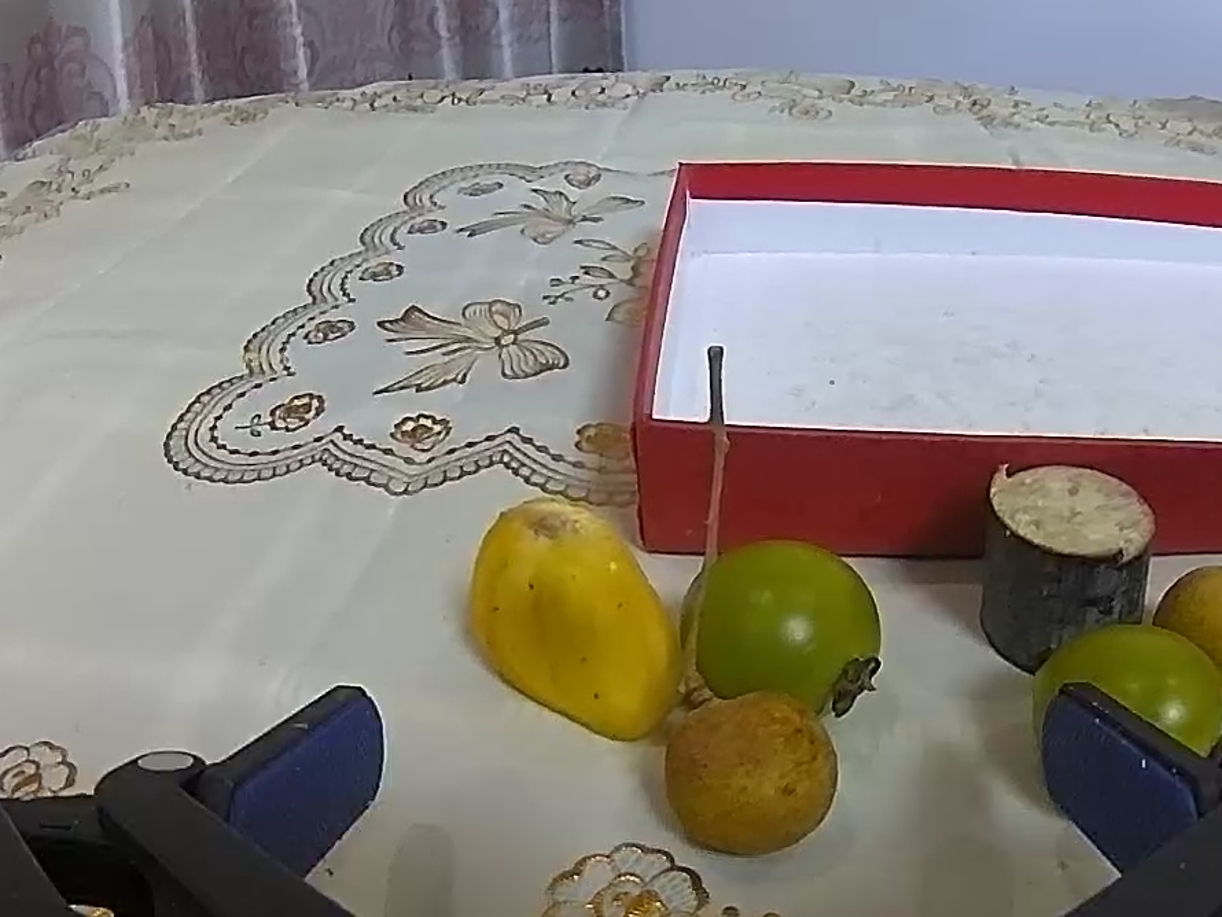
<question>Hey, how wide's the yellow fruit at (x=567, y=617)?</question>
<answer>4.2 cm</answer>
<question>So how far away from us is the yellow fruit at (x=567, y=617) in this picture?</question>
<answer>17.5 cm</answer>
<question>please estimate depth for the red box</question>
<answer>34.5 cm</answer>
